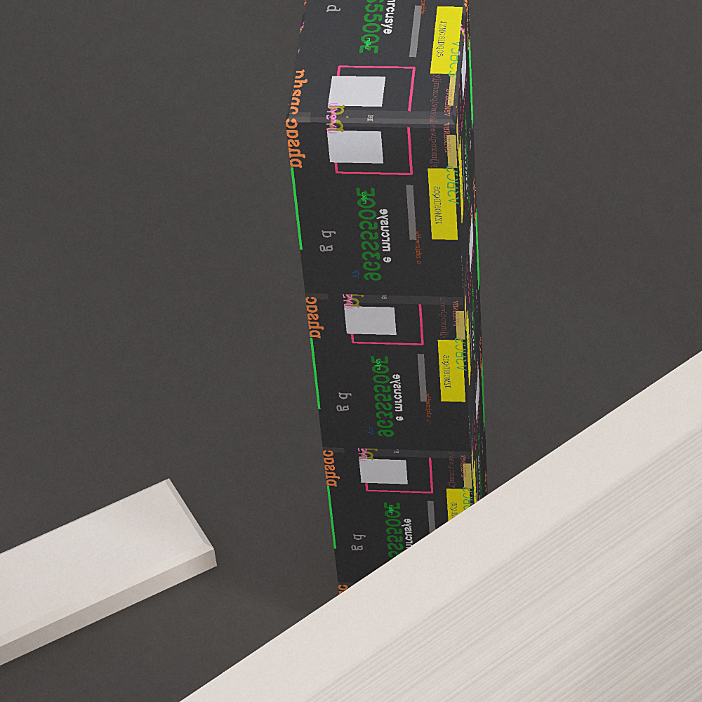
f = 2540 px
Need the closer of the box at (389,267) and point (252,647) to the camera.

The box at (389,267).

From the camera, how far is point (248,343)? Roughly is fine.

79cm.

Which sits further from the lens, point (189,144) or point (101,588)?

Point (189,144).

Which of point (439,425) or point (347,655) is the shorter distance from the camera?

Point (347,655).

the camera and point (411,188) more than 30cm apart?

Yes.

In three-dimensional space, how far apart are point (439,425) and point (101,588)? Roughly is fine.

13cm.

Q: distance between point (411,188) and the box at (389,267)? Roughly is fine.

3cm.

